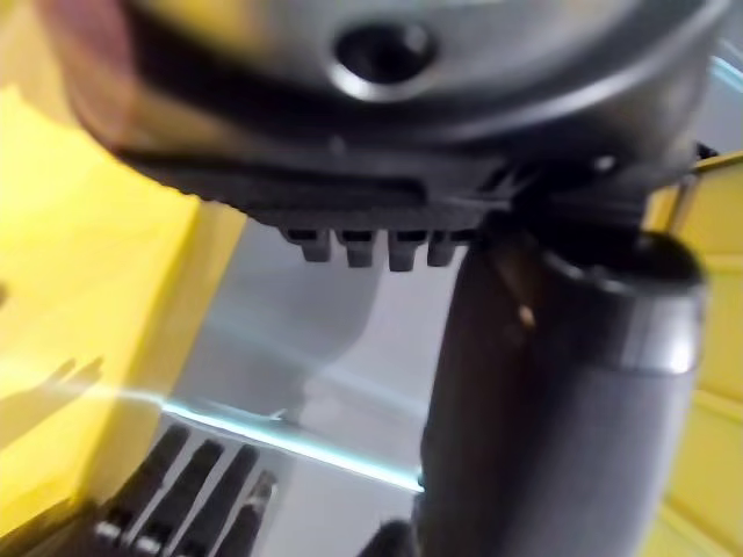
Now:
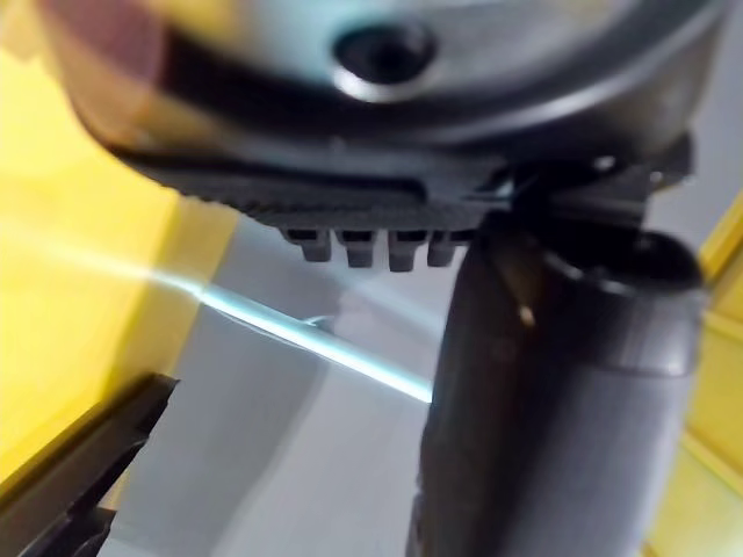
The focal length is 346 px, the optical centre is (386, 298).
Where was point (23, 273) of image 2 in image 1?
[18, 416]
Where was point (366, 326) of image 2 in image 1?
[330, 413]
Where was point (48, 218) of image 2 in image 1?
[41, 369]
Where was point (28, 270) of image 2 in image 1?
[22, 413]
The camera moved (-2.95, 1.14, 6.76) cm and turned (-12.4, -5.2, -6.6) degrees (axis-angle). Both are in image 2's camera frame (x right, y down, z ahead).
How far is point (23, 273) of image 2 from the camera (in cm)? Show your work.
Same point in image 1: (18, 416)
Lens distortion: small
Without the rotation = (18, 416) rotated by (12.4, 5.2, 6.6) degrees = (84, 295)
Parallax in x = 84 - 23 = 61 px
Pixels from centre = 84 - 386 = -302 px
Depth = (focal length · move right - pixels from centre · move ahead) / parallax = (346 · (-2.95) - (-302) · 6.76) / 61 = (-1020.7 - (-2041.52)) / 61 = 1020.82 / 61 = 16.7 cm
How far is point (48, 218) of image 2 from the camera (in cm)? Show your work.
Same point in image 1: (41, 369)
Lens distortion: small
Without the rotation = (41, 369) rotated by (12.4, 5.2, 6.6) degrees = (100, 256)
Parallax in x = 100 - 48 = 52 px
Pixels from centre = 100 - 386 = -286 px
Depth = (focal length · move right - pixels from centre · move ahead) / parallax = (346 · (-2.95) - (-286) · 6.76) / 52 = (-1020.7 - (-1933.36)) / 52 = 912.66 / 52 = 17.6 cm
